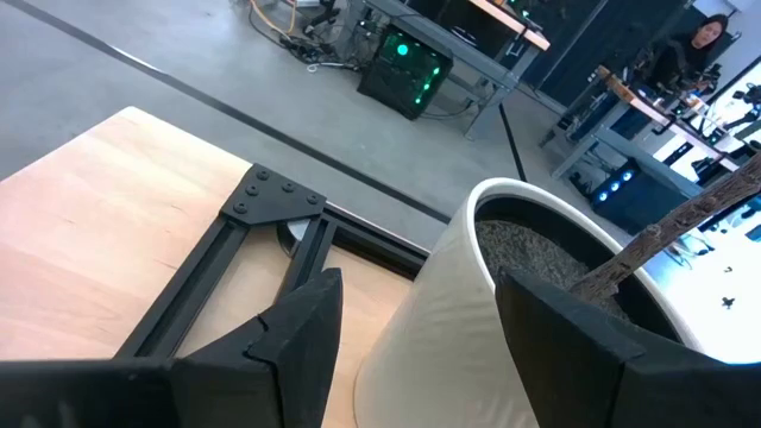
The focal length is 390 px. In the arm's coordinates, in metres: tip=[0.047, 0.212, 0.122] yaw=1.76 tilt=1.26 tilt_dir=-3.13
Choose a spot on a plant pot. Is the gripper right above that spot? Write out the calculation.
Plant pot: pixel (436, 379)
Going straight down, the gripper lands: below the picture
Error right in the picture: about 0.038 m
Error up in the picture: about 0.003 m
Picture right, in the arm's axes = (cos(yaw), sin(yaw)) = (cos(1.76), sin(1.76)) = (-0.188, 0.982)
Picture up, in the arm's axes = (-sin(yaw), cos(yaw)) = (-0.982, -0.188)
Move = error right * picture right + error up * picture up = 0.038 * (-0.188, 0.982) + 0.003 * (-0.982, -0.188) = (-0.010, 0.037) m
Goal = tip + move = (0.047, 0.212) + (-0.010, 0.037) = (0.037, 0.249) m
Distance to move = sqrt((-0.010)^2 + 0.037^2) = 0.038 m
Lined up (within 0.02 m)? 0.038 >= 0.02, so no
